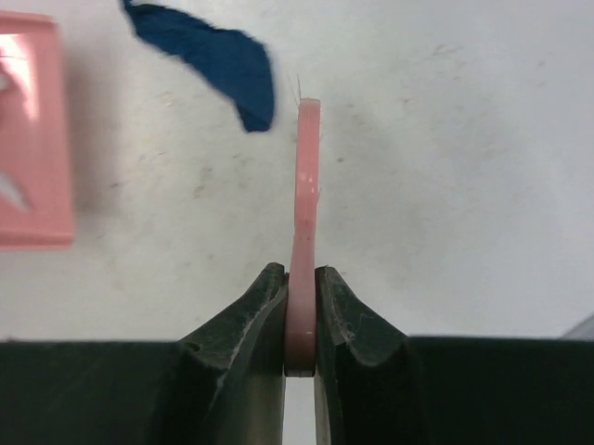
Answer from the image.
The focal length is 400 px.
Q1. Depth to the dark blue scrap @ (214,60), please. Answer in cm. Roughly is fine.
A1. 31 centimeters

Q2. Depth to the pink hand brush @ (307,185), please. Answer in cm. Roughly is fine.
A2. 17 centimeters

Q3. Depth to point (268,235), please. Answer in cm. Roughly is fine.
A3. 36 centimeters

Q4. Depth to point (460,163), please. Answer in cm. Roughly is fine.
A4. 36 centimeters

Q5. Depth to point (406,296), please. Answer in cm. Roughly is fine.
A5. 39 centimeters

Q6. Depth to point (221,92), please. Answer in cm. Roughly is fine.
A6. 32 centimeters

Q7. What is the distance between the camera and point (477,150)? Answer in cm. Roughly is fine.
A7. 36 centimeters

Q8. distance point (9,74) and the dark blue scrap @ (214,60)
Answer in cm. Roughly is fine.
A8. 13 centimeters

